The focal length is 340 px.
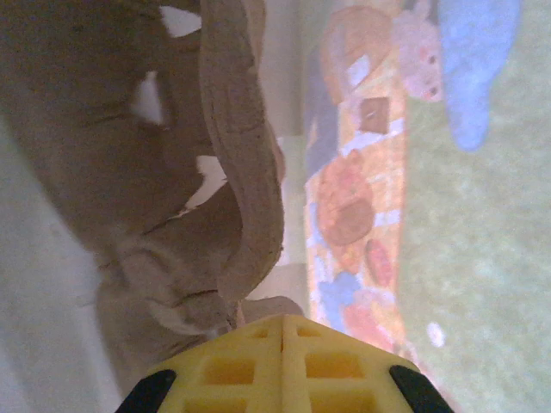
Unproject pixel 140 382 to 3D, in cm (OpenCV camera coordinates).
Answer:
(-2.4, 3.2, 6.0)

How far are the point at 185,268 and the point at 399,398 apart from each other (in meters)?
0.080

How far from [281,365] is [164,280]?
0.209 feet

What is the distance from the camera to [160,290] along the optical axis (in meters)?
0.115

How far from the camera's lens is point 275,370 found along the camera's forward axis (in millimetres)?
63

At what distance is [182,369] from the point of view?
0.209 ft

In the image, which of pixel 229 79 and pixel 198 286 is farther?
pixel 198 286

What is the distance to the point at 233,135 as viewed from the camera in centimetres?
8.0

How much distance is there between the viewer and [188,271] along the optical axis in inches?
4.56

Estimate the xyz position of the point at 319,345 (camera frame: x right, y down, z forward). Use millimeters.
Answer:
(9, 30, 72)

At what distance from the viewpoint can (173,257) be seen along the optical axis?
0.116m

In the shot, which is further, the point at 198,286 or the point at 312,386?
the point at 198,286

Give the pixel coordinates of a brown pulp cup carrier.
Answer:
(164, 163)

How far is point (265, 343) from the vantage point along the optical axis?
0.074m

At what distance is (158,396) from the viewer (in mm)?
55

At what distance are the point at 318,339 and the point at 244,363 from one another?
1.7 cm
